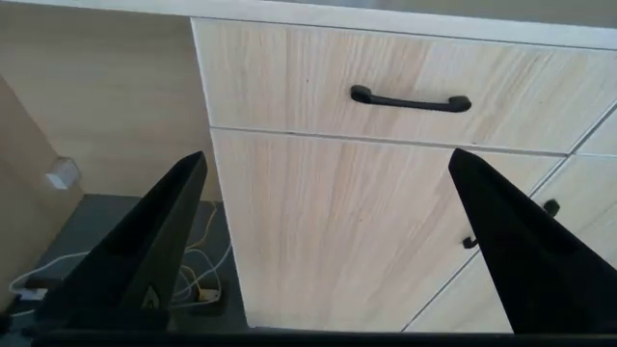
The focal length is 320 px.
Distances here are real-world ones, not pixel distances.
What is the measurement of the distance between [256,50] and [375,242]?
0.47 m

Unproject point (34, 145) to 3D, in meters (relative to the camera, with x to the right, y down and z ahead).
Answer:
(-0.885, -0.097, 1.003)

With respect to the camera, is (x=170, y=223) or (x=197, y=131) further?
(x=197, y=131)

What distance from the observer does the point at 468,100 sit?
0.36m

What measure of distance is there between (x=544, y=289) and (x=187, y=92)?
1016mm

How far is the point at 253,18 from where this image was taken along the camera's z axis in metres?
0.29

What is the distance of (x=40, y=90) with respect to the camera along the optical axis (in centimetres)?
94.8

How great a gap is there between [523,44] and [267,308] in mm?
859

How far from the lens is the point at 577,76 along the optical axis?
0.35m

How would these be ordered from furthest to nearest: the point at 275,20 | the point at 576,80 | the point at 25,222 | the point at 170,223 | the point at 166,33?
the point at 25,222 > the point at 166,33 > the point at 576,80 > the point at 275,20 > the point at 170,223

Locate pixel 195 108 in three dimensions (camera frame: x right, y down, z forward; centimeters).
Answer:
(-36.0, -21.2, 100.1)

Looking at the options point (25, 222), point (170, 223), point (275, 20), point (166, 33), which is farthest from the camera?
point (25, 222)

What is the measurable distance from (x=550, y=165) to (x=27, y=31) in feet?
3.97

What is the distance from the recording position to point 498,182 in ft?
0.32

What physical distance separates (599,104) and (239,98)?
1.436ft

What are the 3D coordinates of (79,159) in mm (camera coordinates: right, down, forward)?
(-865, -58, 1178)

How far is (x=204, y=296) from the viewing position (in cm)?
103.6

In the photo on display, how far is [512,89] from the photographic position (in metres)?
0.36

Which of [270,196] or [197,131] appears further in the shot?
[197,131]

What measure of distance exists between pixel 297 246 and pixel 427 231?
0.26 m

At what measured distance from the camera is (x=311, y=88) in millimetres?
350

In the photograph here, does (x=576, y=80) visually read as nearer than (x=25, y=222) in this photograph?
Yes

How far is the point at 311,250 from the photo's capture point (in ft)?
2.21
